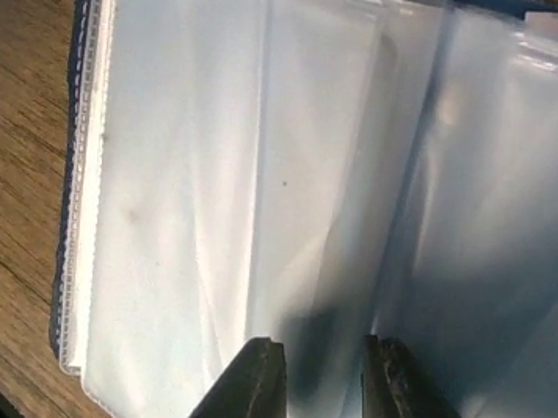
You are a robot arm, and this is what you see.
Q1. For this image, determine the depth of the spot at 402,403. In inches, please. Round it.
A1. Roughly 3 in.

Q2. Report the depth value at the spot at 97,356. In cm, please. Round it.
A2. I'd estimate 13 cm.

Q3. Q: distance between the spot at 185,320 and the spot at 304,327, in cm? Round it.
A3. About 3 cm, straight-line.

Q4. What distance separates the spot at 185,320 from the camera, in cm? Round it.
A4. Roughly 11 cm from the viewpoint.

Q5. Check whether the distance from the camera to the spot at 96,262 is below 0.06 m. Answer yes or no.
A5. no

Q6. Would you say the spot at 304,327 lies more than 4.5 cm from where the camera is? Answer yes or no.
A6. yes

